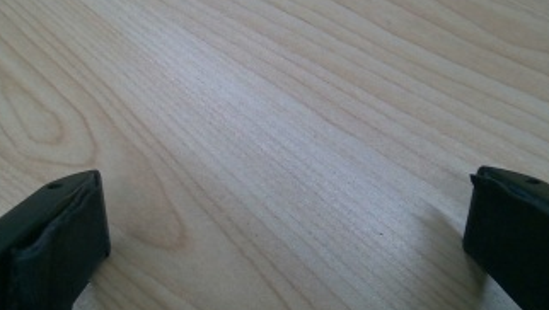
Pixel (510,142): less than 5.2 cm from camera?
no
In this picture, how far from the camera is pixel (120,101)? (in cm) No need to be exact.
13 cm
I'm wondering how far pixel (89,164) is from pixel (510,142). (in cm) No need to be exact.
14 cm
Pixel (440,266) from pixel (60,12), distance? (in cm) No need to be exact.
16 cm
Range to pixel (440,266)? (in cm) No need to be exact.
11 cm
Camera-wise, pixel (89,164) or pixel (60,12), which is closer?
pixel (89,164)
depth from camera for pixel (254,103)
(in cm) No need to be exact.
13 cm
